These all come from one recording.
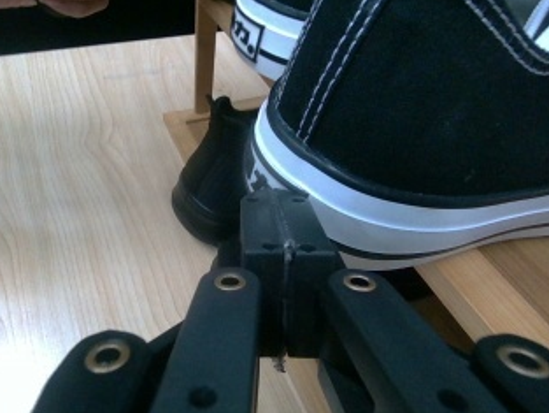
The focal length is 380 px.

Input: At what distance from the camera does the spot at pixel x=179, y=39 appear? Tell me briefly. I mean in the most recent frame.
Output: 21.7 inches from the camera.
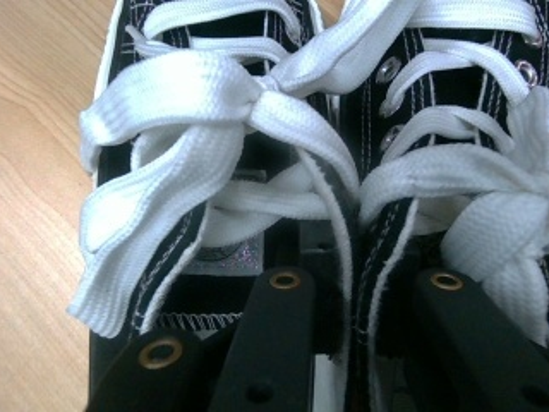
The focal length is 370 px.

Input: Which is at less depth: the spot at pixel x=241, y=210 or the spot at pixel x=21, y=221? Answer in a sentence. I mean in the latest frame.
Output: The spot at pixel x=241, y=210 sits closer.
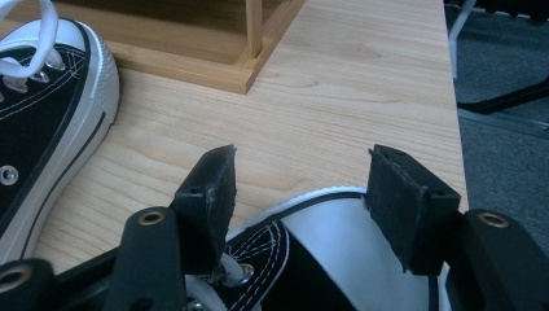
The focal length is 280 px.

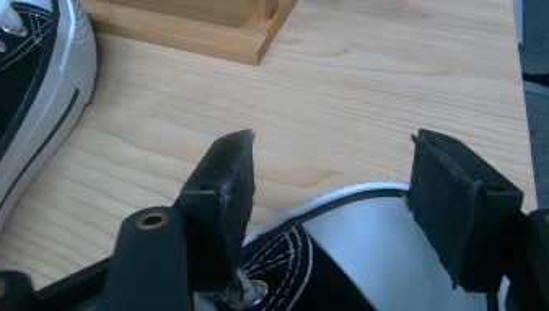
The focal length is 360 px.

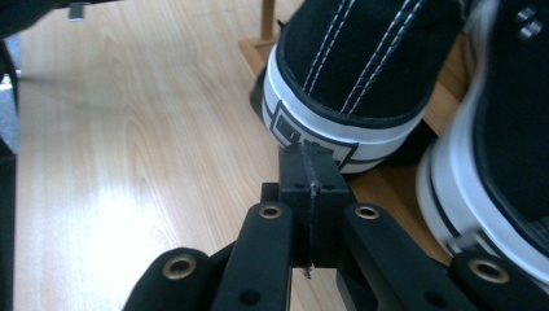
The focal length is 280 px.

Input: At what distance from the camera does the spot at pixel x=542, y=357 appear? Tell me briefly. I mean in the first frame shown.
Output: 2.4 inches.
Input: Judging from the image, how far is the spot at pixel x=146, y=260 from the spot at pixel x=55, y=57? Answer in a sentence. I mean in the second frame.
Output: I get 6.2 inches.
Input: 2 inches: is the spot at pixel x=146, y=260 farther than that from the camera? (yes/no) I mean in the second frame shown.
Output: Yes
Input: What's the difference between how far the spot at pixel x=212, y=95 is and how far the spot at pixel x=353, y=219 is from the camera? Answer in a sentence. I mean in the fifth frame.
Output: The gap is 12.9 inches.
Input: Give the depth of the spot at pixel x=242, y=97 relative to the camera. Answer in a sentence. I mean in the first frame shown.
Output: It's about 19.2 inches away.
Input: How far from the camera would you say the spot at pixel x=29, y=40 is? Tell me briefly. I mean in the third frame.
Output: Somewhere near 6.5 inches.
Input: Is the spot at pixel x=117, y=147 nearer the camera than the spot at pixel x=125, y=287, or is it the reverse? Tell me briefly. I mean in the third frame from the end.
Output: Looks like the spot at pixel x=125, y=287.
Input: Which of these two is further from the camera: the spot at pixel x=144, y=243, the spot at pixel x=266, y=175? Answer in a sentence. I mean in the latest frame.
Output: I think the spot at pixel x=266, y=175.
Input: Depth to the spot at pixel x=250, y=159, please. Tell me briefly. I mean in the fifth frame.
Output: Maybe 13.7 inches.
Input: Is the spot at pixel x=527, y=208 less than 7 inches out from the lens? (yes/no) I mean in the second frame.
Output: Yes
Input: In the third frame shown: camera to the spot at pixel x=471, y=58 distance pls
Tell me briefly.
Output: Around 51.0 inches.
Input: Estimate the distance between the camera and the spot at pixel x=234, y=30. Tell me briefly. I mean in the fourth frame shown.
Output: Depth: 8.8 inches.
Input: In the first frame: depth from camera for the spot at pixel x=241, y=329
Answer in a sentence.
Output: It's 2.4 inches away.
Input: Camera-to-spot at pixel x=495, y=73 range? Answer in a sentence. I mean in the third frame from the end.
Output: I'd estimate 47.9 inches.
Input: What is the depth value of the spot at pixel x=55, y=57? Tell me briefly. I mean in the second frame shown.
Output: 7.7 inches.
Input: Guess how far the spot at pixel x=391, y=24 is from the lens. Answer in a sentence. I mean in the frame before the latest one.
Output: That's 9.6 inches.
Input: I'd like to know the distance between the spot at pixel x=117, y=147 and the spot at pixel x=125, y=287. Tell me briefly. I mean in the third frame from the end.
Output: Looks like 6.3 inches.
